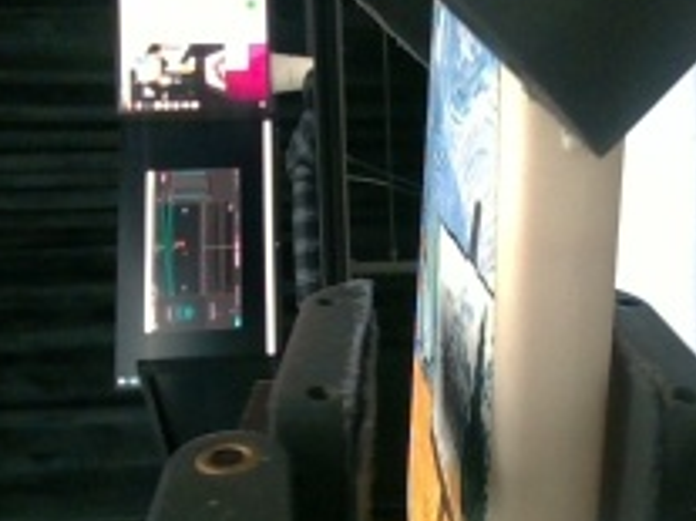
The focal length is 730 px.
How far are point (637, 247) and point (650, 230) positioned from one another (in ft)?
0.042

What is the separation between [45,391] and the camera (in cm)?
180.4

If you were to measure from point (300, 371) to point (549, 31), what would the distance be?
4.6 cm

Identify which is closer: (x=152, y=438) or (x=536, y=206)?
(x=536, y=206)

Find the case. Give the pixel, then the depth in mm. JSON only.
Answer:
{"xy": [536, 398], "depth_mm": 80}

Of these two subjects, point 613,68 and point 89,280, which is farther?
point 89,280

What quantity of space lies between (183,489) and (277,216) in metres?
1.541

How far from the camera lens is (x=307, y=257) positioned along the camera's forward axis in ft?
4.013

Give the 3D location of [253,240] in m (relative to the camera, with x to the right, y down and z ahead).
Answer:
(-0.196, -0.041, 1.582)

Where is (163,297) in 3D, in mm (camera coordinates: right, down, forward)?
(-383, 79, 1563)

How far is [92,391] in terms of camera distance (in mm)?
1802

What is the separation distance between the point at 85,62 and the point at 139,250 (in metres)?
0.623

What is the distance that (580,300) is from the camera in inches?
3.11

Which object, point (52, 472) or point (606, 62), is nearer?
point (606, 62)

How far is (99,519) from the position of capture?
1757mm

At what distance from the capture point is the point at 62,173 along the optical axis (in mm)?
1884

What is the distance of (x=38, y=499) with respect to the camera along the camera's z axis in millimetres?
1767

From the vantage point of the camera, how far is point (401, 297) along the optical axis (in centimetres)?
158.6
